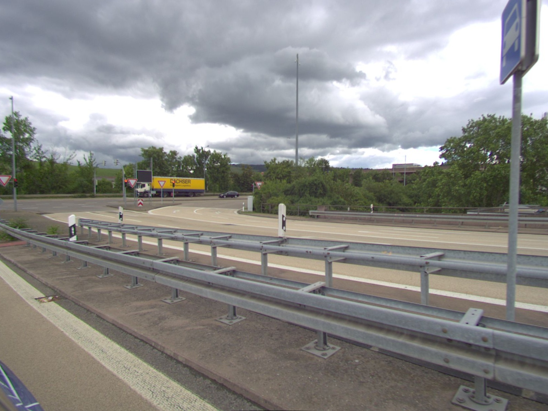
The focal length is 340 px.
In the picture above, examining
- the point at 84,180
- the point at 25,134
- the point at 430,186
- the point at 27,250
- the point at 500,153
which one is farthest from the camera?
the point at 84,180

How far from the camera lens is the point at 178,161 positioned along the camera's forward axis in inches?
2998

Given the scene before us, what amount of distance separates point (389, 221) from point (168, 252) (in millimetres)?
17864

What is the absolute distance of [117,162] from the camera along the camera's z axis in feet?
181

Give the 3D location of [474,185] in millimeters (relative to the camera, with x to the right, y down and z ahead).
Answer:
(25310, -2447, 43136)

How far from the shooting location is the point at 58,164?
6286 centimetres

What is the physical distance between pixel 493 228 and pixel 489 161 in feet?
108

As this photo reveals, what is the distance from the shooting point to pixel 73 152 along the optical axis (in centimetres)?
6470

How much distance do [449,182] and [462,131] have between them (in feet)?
36.4

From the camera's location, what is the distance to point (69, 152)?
63.9 m

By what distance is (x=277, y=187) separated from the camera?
37.9m

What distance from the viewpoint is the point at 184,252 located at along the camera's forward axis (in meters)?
8.71

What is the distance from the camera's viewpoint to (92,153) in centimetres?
6599

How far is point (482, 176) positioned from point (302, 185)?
24.9 metres

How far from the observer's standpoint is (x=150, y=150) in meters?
70.9

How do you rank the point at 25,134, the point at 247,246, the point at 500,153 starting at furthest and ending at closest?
1. the point at 25,134
2. the point at 500,153
3. the point at 247,246

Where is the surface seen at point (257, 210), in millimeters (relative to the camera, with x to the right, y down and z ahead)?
(-1896, 506, 39258)

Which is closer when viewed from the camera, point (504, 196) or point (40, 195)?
point (504, 196)

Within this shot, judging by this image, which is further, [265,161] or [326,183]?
[265,161]

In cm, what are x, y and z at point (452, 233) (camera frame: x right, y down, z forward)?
(809, 122, 1549)

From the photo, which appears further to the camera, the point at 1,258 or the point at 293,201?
the point at 293,201

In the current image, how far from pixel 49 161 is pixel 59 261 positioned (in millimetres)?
63960

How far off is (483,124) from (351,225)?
38.3 meters
